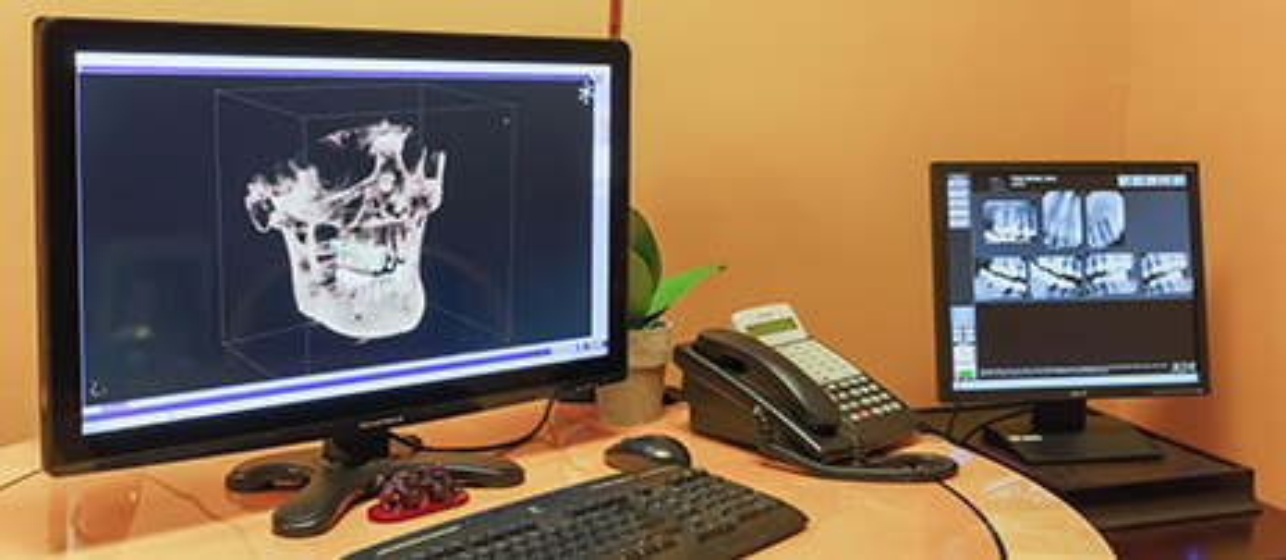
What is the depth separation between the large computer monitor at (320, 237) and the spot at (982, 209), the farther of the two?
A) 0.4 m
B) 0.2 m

A) 0.4 m

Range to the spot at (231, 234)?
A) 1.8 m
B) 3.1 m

A) 1.8 m

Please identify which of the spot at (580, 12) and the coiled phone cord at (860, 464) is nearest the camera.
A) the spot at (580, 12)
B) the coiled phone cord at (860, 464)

B) the coiled phone cord at (860, 464)

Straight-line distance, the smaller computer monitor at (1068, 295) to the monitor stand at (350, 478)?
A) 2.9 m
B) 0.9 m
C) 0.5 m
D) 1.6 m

B) 0.9 m

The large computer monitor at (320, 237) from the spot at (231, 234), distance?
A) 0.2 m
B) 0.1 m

B) 0.1 m

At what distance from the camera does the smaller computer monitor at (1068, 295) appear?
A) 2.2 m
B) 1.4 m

A) 2.2 m

